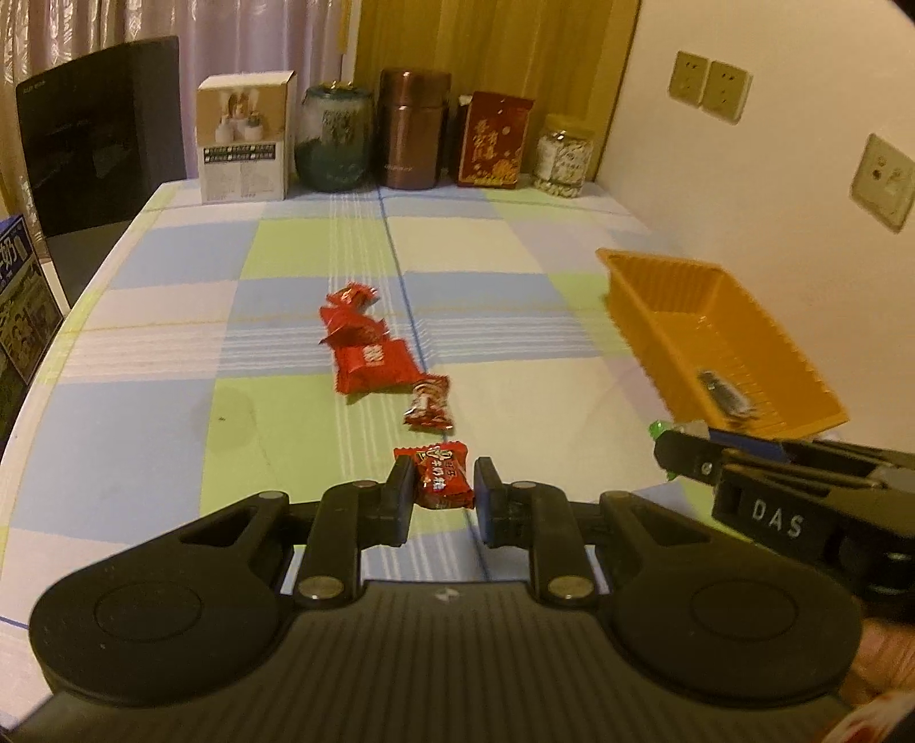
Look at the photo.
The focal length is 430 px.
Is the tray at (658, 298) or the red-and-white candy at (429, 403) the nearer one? red-and-white candy
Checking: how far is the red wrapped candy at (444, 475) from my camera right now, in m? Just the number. 0.141
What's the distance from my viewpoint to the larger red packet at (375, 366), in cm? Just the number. 32.4
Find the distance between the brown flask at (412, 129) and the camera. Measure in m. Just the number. 0.579
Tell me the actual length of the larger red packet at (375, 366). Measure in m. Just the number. 0.061
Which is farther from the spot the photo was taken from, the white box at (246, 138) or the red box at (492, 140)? red box
